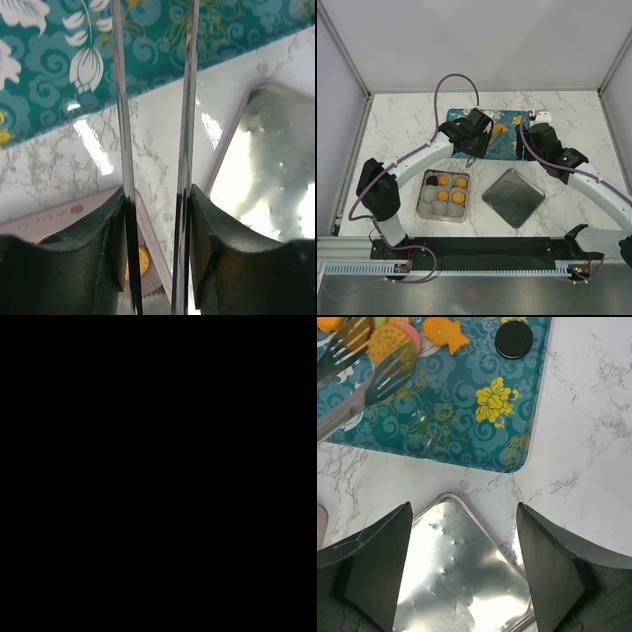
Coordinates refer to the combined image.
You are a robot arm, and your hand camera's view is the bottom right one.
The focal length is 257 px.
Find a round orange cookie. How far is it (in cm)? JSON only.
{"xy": [388, 343], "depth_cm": 21.9}
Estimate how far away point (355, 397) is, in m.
0.201
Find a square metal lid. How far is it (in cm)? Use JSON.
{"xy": [461, 579], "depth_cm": 31.6}
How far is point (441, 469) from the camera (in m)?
0.328
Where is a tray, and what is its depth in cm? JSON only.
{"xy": [454, 415], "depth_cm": 32.6}
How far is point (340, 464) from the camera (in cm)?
34.3
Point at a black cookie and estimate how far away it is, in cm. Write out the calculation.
Pixel: (514, 338)
Endpoints: (495, 339), (533, 339)
Apparent span = 533 - 495 = 38 px
Real span ≈ 4.6 cm
Distance = focal length * real span / apparent span = 257 * 4.6 / 38 = 31.1 cm
